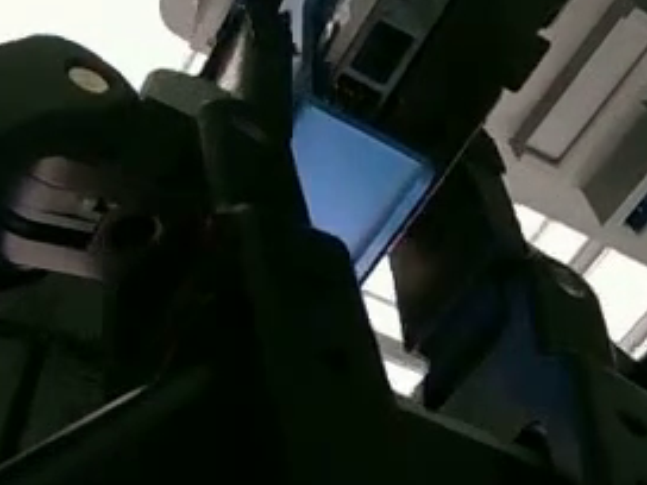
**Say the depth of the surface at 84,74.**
roughly 105 millimetres

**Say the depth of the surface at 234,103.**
roughly 116 millimetres

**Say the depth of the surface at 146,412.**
roughly 79 millimetres

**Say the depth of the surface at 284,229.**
roughly 94 millimetres

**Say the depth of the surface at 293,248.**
roughly 92 millimetres

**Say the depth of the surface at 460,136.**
roughly 126 millimetres

